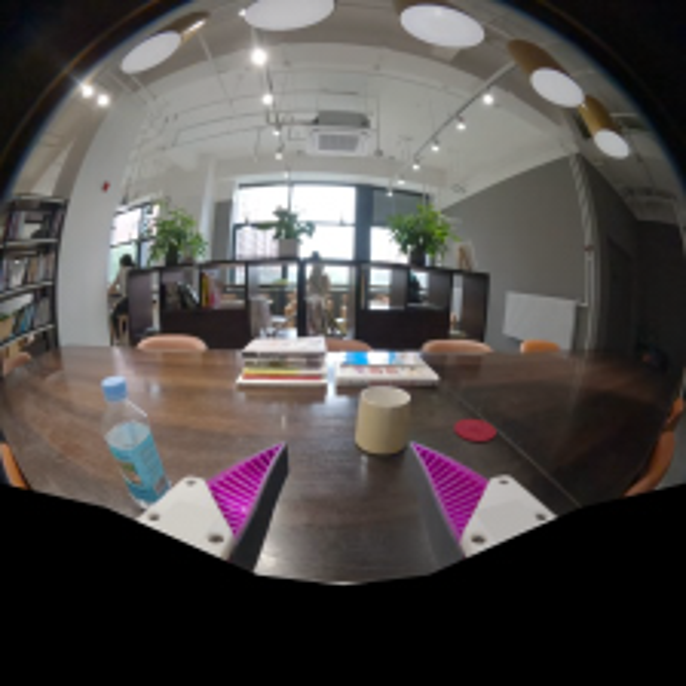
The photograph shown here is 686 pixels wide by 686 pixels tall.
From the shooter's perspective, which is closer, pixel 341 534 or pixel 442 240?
pixel 341 534

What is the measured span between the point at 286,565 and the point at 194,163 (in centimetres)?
689.8

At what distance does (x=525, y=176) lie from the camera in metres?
2.804

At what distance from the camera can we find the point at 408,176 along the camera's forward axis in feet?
17.329

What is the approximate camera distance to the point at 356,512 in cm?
27.5

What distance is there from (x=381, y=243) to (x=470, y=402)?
20.174 feet

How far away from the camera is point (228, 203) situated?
5426 millimetres

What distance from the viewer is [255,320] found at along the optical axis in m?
1.832

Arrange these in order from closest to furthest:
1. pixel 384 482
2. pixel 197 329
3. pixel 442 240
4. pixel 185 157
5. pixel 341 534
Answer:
pixel 341 534
pixel 384 482
pixel 197 329
pixel 442 240
pixel 185 157

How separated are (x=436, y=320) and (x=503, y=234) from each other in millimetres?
3130

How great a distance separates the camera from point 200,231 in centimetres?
497.1

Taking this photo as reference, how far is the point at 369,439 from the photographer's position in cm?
40.1

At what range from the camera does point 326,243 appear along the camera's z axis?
6054mm

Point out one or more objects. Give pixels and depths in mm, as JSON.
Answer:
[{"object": "pale cream cylindrical cup", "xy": [384, 421], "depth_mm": 387}, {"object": "long dark wooden table", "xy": [307, 430], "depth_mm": 470}, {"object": "blue label", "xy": [133, 448], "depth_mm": 196}]

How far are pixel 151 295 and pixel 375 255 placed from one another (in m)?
5.206

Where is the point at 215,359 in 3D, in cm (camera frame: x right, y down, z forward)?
(-45.7, 6.3, 88.1)

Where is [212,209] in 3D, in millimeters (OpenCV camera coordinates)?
(-3152, -3186, 5311)

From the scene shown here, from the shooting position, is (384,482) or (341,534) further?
(384,482)
